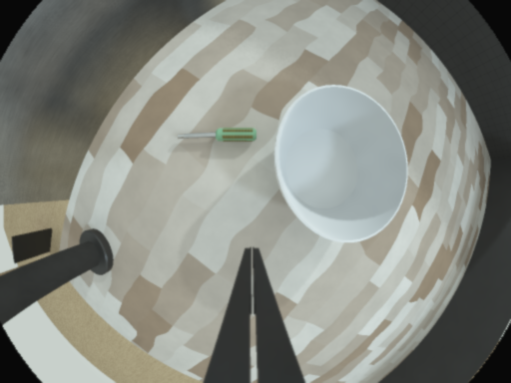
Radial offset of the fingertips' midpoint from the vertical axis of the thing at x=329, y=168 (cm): 13
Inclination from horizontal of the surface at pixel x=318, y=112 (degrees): 70
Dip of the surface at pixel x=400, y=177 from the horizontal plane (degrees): 84
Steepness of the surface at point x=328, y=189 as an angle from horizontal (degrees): 0
